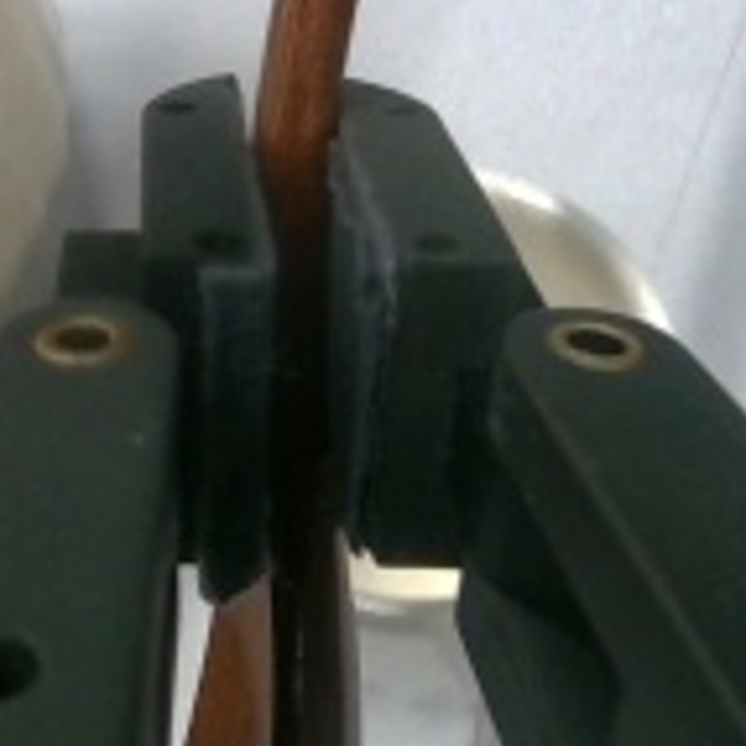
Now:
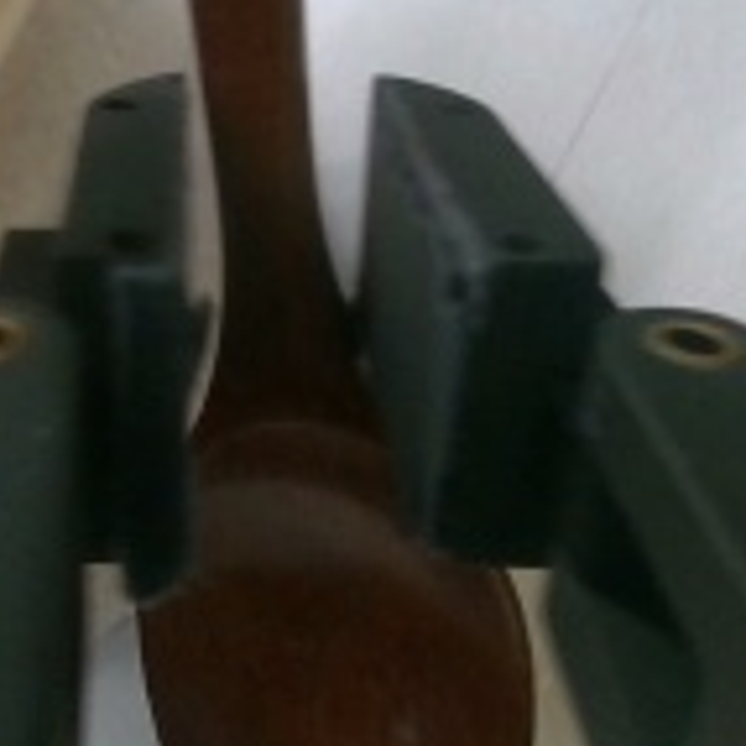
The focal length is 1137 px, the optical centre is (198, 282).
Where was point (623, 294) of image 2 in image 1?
hidden
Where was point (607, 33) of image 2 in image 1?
out of view
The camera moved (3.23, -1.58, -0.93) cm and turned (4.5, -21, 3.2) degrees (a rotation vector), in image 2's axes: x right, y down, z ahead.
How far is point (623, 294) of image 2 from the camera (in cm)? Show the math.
Same point in image 1: hidden, so can't triangulate
Depth: about 22.6 cm
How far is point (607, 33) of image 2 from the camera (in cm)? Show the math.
Same point in image 1: out of view, so can't triangulate
Depth: about 26.4 cm
